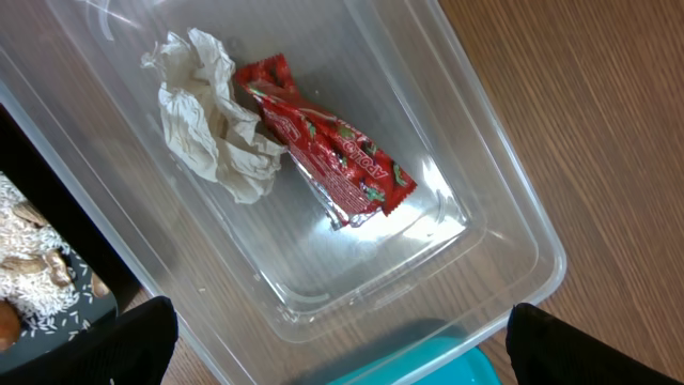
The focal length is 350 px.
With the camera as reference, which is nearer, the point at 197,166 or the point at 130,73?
the point at 197,166

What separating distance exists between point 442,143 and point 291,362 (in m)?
0.22

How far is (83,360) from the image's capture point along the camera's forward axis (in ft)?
0.20

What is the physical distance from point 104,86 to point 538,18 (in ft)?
1.07

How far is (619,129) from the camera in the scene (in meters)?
0.27

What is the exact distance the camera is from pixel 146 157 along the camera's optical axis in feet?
0.86

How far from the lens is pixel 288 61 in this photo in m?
0.26

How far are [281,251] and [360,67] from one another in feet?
0.51

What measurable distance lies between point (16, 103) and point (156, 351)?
27.5cm

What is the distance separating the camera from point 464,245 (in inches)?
11.18

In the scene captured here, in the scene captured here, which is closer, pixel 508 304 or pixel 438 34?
pixel 438 34

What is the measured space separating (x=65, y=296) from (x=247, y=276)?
5.71 inches

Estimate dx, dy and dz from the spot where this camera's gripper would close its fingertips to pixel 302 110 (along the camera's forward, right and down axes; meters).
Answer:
(0.126, -0.025, -0.087)

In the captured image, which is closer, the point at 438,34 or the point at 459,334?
the point at 438,34

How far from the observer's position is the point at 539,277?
0.29 metres

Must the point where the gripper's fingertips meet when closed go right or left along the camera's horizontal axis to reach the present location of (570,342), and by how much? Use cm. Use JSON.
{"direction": "right", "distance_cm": 4.8}

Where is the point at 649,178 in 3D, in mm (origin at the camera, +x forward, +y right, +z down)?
(281, 250, -13)

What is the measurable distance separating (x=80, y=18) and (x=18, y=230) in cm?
16.6

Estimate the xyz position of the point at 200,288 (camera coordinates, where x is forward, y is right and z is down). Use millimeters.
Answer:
(282, -117, 77)

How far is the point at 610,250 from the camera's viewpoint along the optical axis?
0.951ft

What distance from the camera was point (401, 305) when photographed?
29.1 centimetres

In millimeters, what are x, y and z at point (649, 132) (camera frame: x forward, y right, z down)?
(274, 244, -49)

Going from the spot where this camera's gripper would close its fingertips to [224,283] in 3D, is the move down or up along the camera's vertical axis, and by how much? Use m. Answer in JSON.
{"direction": "down", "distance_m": 0.040}

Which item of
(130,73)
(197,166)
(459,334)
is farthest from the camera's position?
(459,334)

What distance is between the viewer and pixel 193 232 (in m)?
0.27

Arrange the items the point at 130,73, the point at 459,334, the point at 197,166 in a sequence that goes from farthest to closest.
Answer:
the point at 459,334 → the point at 130,73 → the point at 197,166

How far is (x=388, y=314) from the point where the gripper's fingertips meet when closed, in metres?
0.21
